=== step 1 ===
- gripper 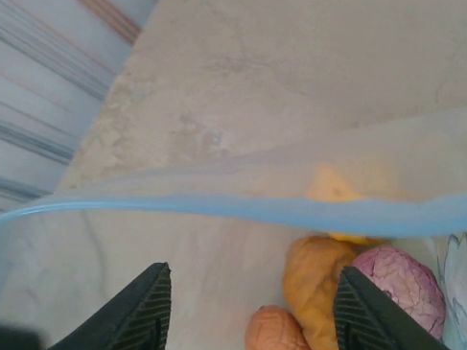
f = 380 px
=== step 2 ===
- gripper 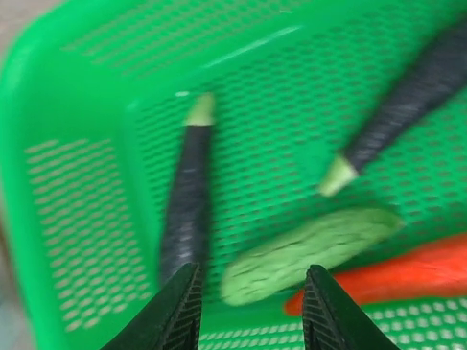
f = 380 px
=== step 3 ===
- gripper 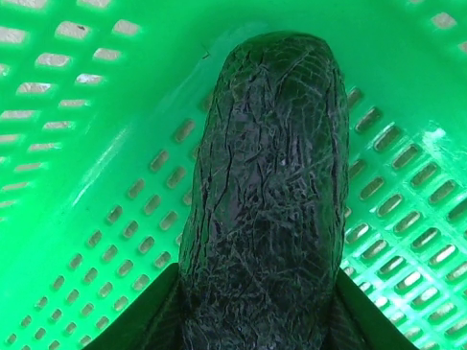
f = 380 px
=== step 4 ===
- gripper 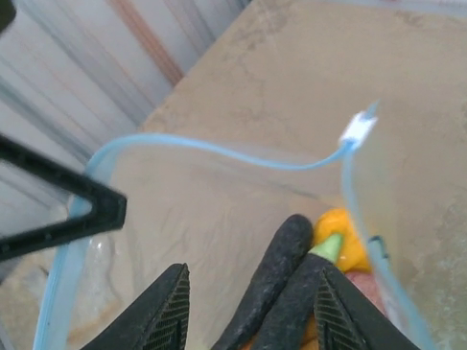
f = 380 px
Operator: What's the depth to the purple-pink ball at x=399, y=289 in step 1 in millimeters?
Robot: 220 millimetres
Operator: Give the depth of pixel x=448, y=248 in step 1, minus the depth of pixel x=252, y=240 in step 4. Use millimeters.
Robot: -175 millimetres
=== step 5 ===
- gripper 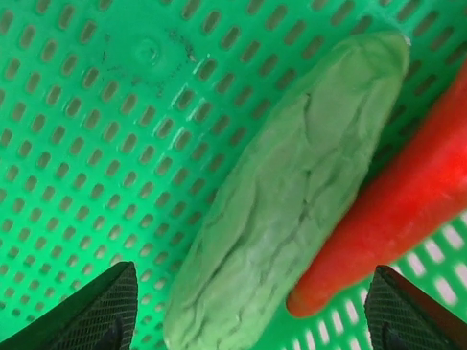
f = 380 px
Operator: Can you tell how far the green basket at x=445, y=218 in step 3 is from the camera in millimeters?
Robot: 107 millimetres
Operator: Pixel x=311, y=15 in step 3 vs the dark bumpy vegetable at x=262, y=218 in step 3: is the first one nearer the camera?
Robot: No
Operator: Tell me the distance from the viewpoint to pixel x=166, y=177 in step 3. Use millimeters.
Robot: 122 millimetres
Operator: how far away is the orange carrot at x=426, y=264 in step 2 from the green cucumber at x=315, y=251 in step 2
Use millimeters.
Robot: 62 millimetres
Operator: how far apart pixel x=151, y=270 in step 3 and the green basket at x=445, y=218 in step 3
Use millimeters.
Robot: 96 millimetres
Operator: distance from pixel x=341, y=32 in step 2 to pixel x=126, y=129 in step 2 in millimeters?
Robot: 188 millimetres
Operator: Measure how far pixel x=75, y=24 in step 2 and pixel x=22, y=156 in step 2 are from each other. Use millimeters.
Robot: 97 millimetres
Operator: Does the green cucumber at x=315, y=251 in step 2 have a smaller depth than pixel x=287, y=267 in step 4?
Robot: Yes
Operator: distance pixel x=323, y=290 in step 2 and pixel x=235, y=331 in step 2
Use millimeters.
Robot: 218 millimetres
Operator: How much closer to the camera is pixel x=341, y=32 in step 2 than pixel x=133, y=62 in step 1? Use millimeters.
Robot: 298 millimetres
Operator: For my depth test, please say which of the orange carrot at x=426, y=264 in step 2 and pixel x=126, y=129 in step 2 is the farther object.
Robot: Pixel x=126, y=129 in step 2
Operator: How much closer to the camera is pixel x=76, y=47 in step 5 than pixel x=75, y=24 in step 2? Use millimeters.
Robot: 125 millimetres
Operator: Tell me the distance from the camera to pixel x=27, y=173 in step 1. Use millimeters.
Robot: 567 millimetres
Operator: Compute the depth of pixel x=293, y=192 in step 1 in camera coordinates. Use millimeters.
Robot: 364 millimetres
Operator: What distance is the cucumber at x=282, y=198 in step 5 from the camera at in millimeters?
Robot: 92 millimetres
